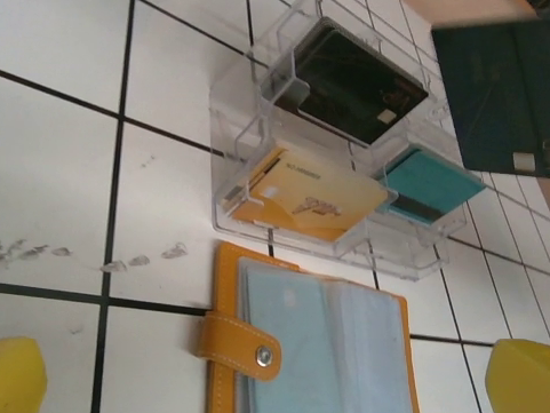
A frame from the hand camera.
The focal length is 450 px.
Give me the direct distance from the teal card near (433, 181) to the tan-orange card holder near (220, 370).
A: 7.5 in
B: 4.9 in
A: 7.5 in
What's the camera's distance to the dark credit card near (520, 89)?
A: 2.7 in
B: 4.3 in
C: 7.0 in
C: 7.0 in
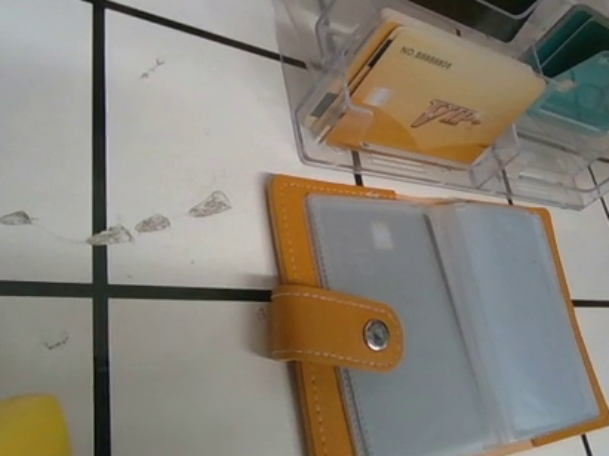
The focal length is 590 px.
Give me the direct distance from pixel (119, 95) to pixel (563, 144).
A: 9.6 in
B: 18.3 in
A: 9.6 in
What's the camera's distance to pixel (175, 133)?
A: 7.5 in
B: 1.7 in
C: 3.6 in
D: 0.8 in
A: 7.5 in
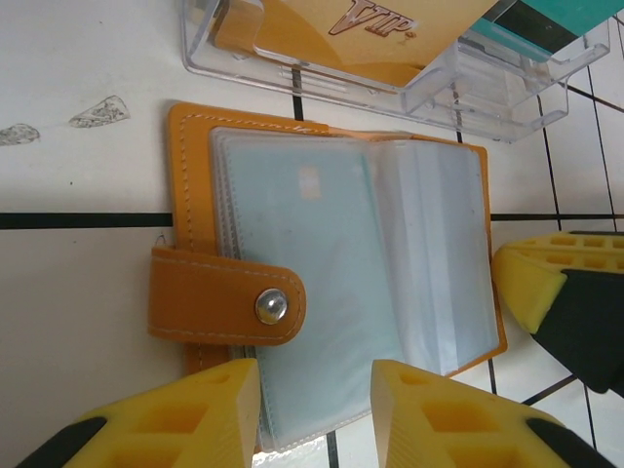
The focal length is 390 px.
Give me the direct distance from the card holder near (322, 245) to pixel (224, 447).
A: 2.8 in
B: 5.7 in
A: 2.8 in
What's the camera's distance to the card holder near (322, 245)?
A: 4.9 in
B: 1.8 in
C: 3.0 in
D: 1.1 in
A: 4.9 in
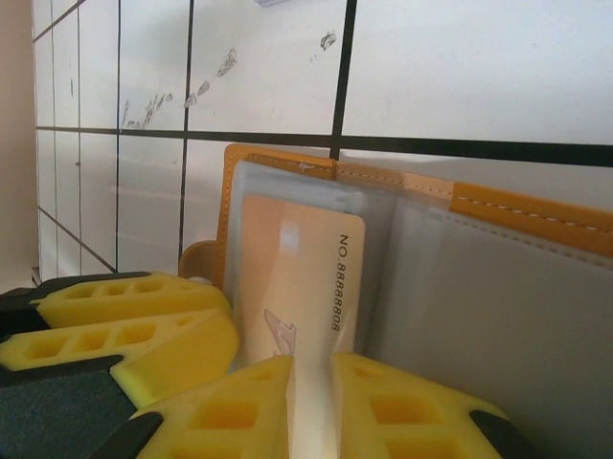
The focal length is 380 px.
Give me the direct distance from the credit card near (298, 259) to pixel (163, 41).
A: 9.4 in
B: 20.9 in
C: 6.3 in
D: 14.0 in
C: 6.3 in
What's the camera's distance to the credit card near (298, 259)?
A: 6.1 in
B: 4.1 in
B: 4.1 in
